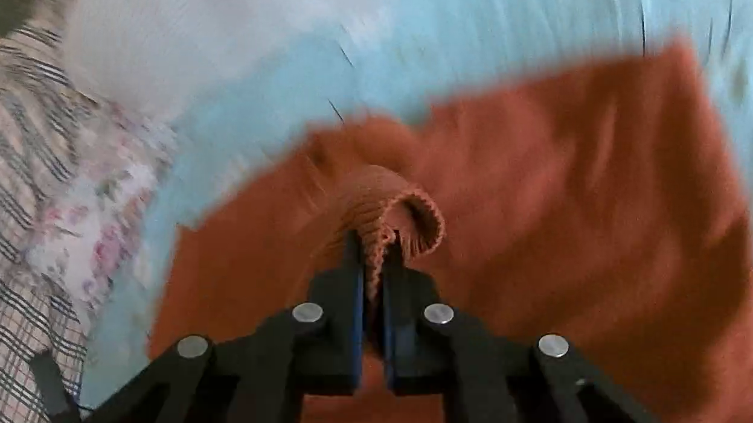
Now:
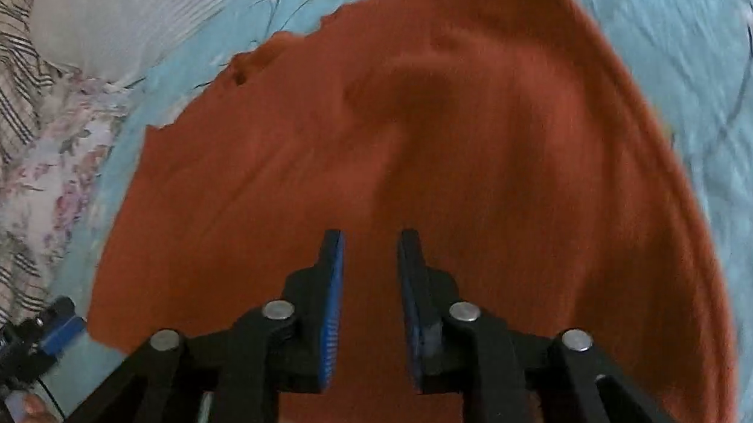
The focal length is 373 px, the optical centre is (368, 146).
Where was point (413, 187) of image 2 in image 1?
hidden
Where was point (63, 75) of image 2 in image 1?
[98, 106]
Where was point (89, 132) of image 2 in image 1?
[129, 175]
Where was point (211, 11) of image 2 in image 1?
[269, 53]
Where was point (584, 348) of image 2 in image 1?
on the gripper
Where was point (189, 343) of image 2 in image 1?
on the gripper
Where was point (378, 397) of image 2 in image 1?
out of view
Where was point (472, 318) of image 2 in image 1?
on the gripper
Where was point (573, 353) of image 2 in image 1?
on the gripper
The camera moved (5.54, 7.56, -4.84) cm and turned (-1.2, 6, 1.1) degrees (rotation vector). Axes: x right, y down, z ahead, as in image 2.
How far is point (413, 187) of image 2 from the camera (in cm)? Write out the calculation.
Match in image 1: hidden, so can't triangulate
Depth by eye ~ 16.8 cm
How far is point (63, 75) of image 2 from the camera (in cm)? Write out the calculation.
Match in image 1: (98, 106)
Lens distortion: too large to triangulate
Depth by eye ~ 64.8 cm
